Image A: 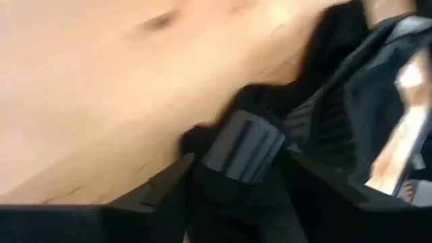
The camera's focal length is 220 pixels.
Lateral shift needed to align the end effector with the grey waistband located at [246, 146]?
3 millimeters to the right
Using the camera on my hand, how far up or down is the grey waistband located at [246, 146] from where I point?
13 millimeters up
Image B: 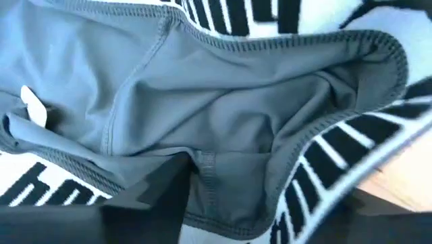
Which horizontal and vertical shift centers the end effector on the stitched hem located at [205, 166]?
16 millimeters to the left, 2 millimeters down
